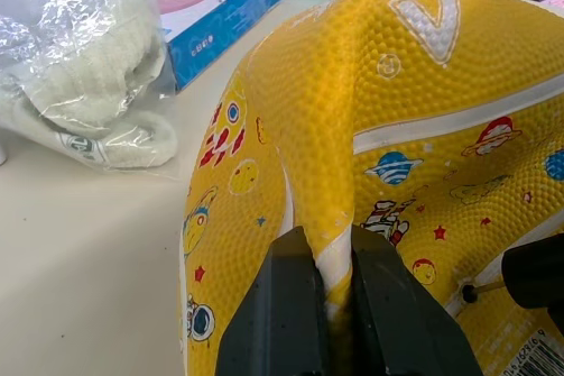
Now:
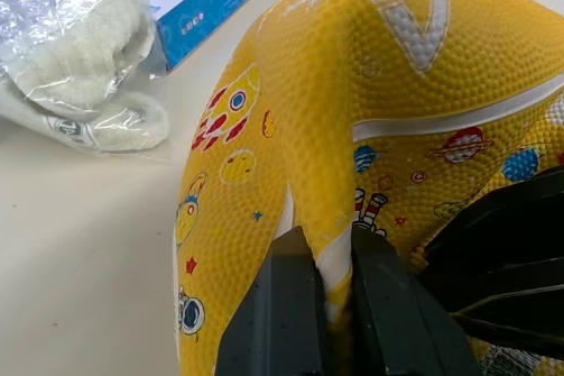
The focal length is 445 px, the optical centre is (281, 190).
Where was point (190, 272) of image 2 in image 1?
[198, 280]
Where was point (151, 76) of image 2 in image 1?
[161, 96]
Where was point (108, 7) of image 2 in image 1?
[121, 29]
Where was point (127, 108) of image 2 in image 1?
[137, 126]
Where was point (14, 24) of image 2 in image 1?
[32, 45]
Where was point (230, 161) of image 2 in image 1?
[237, 172]
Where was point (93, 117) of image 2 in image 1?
[104, 134]
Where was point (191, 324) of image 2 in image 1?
[201, 331]
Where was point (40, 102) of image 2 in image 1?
[54, 120]
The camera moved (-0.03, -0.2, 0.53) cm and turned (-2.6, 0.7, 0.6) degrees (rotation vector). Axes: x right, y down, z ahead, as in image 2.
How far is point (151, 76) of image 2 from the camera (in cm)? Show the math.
Same point in image 1: (161, 96)
Lens distortion: small
Corrected for the turn = (161, 96) rotated by (2.6, -0.7, -0.6) degrees = (153, 76)
Disparity in x = 153 - 151 = 2 px, too small to triangulate
Depth: about 30.5 cm
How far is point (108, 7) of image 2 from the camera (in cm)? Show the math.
Same point in image 1: (121, 29)
Lens distortion: small
Corrected for the turn = (121, 29) rotated by (2.6, -0.7, -0.6) degrees = (110, 7)
Disparity in x = 110 - 108 = 2 px, too small to triangulate
Depth: about 25.9 cm
